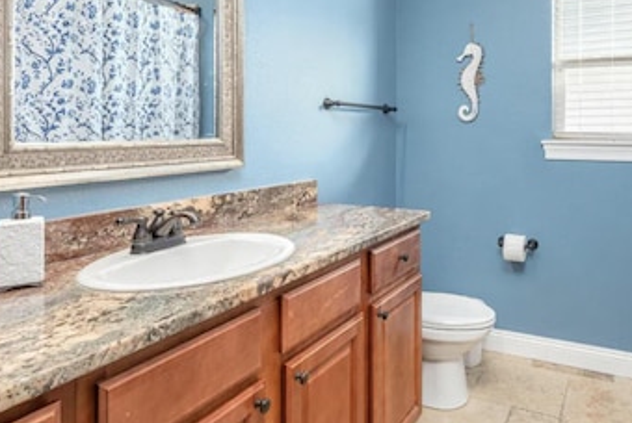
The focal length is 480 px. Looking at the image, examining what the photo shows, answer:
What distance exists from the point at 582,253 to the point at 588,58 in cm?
100

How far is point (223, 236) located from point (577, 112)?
1847mm

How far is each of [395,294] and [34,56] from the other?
1.20 metres

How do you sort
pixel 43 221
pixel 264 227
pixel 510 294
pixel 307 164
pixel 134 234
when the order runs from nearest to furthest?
pixel 43 221 < pixel 134 234 < pixel 264 227 < pixel 307 164 < pixel 510 294

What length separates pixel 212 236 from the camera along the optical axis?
4.92 ft

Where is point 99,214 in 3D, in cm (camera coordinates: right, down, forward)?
(-53, -1, 138)

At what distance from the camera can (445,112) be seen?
8.57ft

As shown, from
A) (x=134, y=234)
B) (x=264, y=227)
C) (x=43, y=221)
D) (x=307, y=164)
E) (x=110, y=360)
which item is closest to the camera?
(x=110, y=360)

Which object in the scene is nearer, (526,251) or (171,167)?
(171,167)

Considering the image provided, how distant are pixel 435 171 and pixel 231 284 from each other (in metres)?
1.92

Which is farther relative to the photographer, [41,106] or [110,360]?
[41,106]

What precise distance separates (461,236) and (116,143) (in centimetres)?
188

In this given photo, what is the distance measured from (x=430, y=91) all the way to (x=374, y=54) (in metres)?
0.40

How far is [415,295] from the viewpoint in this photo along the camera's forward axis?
181cm

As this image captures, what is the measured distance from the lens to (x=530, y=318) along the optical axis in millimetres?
2502

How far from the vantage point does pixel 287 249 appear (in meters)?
1.30

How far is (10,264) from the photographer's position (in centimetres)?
109

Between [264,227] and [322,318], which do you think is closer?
[322,318]

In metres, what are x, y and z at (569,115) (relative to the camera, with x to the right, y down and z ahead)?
(1.32, -0.49, 2.24)

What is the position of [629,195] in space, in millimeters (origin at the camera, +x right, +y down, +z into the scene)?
(1538, -68, 2120)

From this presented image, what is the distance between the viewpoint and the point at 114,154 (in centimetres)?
140

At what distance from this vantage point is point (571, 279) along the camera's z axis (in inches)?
92.4

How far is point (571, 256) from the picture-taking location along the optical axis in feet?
7.64
